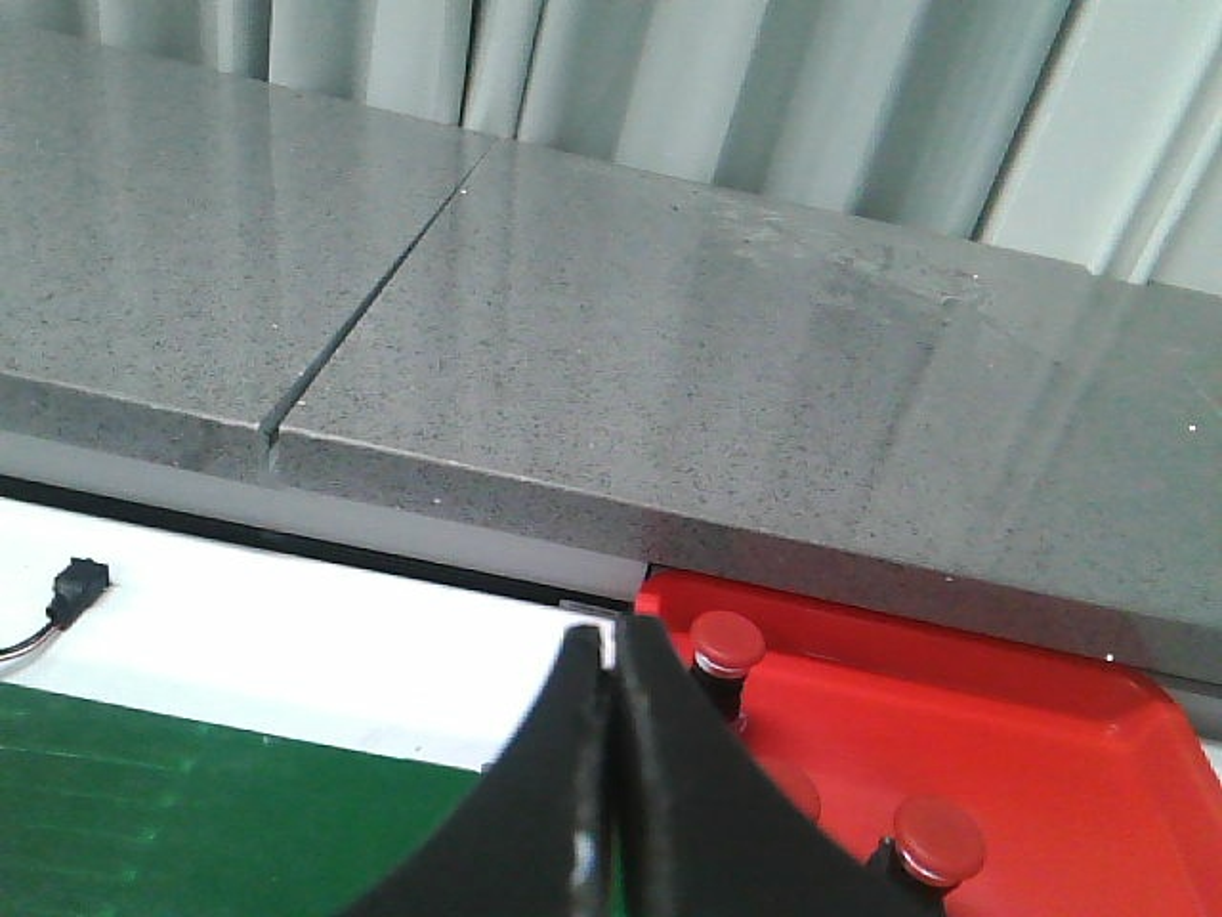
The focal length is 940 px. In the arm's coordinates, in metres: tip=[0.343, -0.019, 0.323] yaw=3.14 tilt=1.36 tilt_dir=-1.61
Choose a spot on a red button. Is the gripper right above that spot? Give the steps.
Red button: at (940, 841)
Spot straight below the gripper: below the picture
Gap right in the picture ≈ 0.172 m
Gap up in the picture ≈ 0.160 m
Picture right, in the arm's axes = (cos(yaw), sin(yaw)) = (cos(3.14), sin(3.14)) = (-1.000, 0.002)
Picture up, in the arm's axes = (-sin(yaw), cos(yaw)) = (-0.002, -1.000)
Move = gap right × picture right + gap up × picture up = 0.172 × (-1.000, 0.002) + 0.160 × (-0.002, -1.000) = (-0.172, -0.160) m
Target = tip + move = (0.343, -0.019) + (-0.172, -0.160) = (0.171, -0.179) m
Distance to move = √((-0.172)² + (-0.160)²) = 0.235 m
Lined up (within 0.02 m)? 0.235 ≥ 0.02, so no
